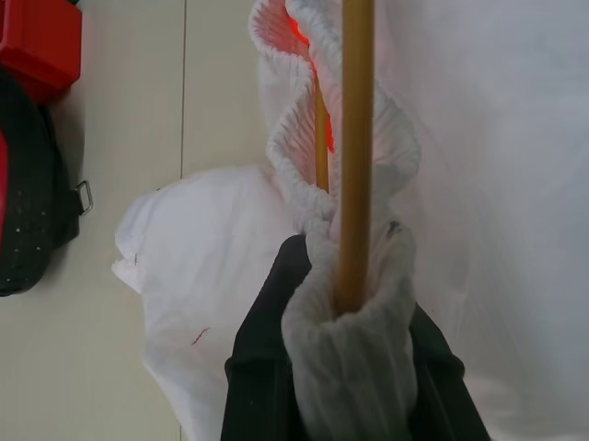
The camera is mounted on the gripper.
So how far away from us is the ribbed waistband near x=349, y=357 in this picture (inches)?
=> I'd say 2.4 inches.
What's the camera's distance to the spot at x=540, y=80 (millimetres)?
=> Approximately 139 millimetres.
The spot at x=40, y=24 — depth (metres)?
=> That's 0.414 metres.
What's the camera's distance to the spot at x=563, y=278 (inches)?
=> It's about 4.8 inches away.
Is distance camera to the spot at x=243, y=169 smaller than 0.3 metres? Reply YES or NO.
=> YES
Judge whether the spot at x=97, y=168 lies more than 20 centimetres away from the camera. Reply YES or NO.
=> YES
